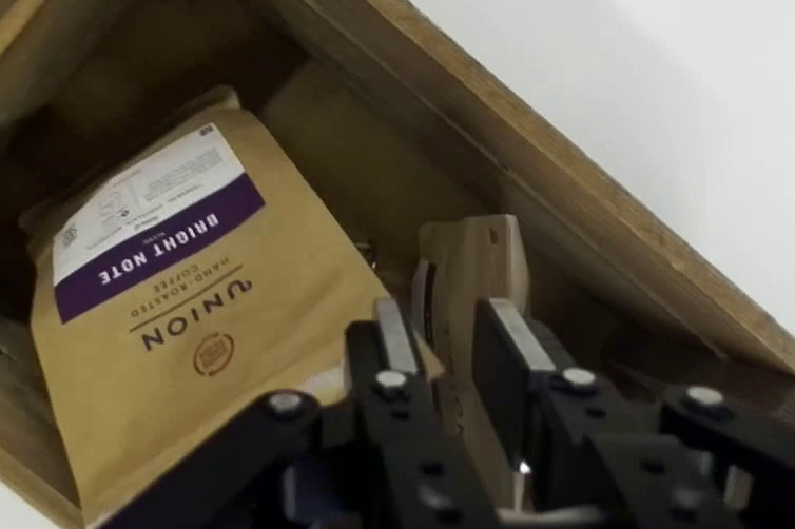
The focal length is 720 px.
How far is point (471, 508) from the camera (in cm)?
8.8
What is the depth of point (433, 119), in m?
0.317
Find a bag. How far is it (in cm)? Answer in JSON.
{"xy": [207, 283], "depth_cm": 28.3}
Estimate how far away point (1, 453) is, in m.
0.252
